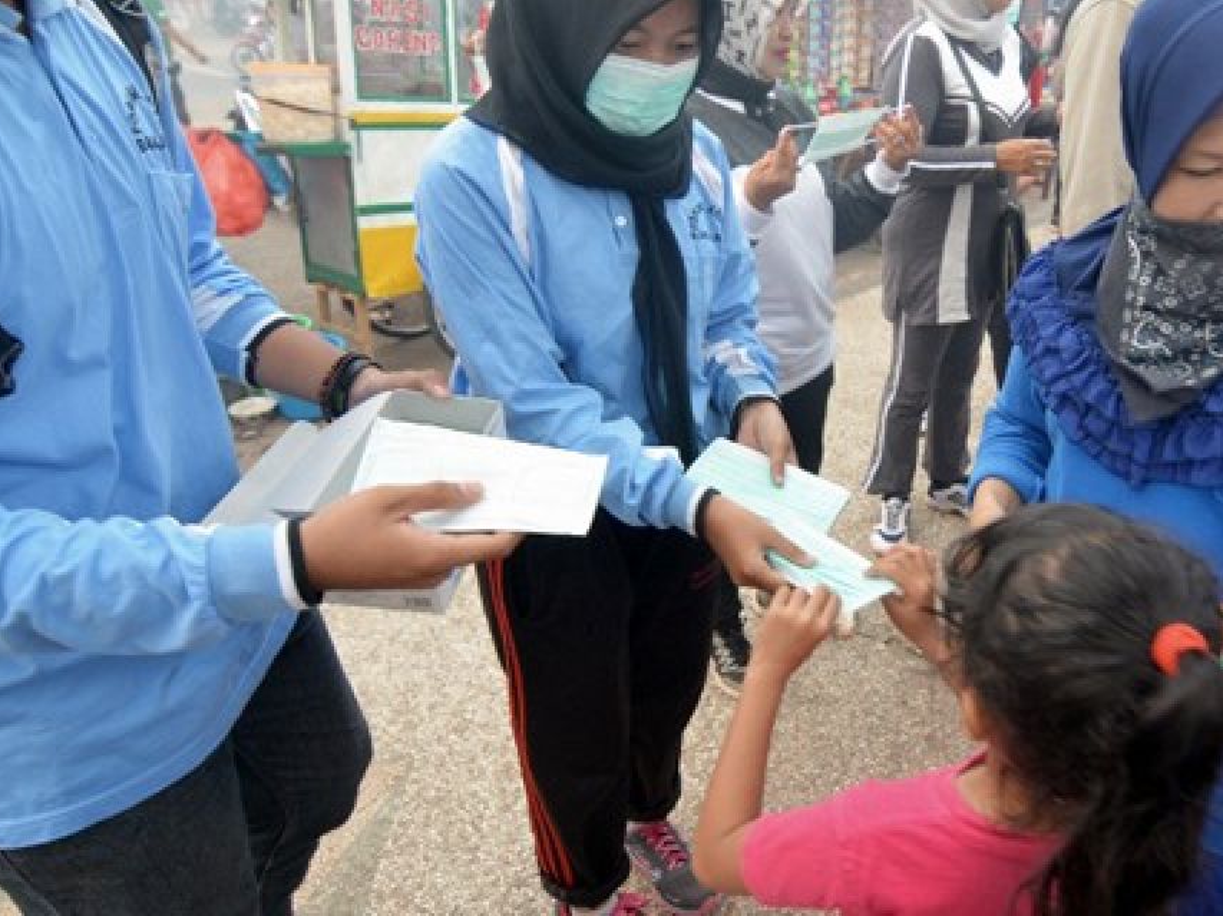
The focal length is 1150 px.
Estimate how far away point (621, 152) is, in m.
1.065
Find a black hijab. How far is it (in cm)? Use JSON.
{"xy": [557, 55], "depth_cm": 104.8}
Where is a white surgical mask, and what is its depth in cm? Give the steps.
Pixel: (638, 93)
Edge pixels: (585, 105), (694, 80)
Apparent size = √((694 − 585)² + (105 − 80)²) = 112 px
True size ≈ 10.3 cm
Distance = focal length × true size / apparent size = 1150 × 10.3 / 112 = 105.8 cm
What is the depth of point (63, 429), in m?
0.743
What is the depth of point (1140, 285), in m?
0.936
